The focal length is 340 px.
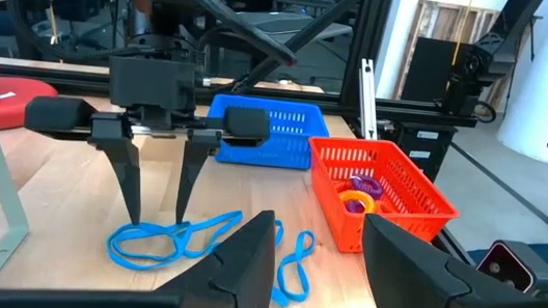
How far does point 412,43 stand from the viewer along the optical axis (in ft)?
9.753

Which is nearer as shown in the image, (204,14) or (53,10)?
(204,14)

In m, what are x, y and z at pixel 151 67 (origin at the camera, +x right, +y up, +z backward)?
(-0.079, 0.055, -0.220)

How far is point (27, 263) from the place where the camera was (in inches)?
10.61

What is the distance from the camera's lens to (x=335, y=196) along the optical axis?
32.0 cm

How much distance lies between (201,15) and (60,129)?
134mm

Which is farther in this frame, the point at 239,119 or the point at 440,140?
the point at 440,140

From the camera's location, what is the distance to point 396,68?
3109 millimetres

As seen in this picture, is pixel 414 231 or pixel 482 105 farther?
pixel 482 105

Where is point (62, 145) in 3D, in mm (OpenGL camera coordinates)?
(-267, 10, -432)

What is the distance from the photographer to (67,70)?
25.07 inches

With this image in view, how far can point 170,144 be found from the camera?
47.0 cm

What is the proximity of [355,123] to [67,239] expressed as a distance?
480 millimetres

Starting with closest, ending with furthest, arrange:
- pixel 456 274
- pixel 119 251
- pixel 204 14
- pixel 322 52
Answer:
1. pixel 456 274
2. pixel 204 14
3. pixel 119 251
4. pixel 322 52

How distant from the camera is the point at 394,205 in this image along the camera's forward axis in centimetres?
38.9

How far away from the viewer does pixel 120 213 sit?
1.100 feet

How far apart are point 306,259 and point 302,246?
0.045ft

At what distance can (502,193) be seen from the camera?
2.170 m

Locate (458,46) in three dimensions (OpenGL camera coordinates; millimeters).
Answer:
(1503, 878, -2703)

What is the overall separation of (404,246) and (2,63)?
0.773m

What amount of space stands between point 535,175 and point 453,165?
0.668 m

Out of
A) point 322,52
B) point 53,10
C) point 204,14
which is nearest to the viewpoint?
point 204,14

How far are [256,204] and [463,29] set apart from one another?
3250 millimetres
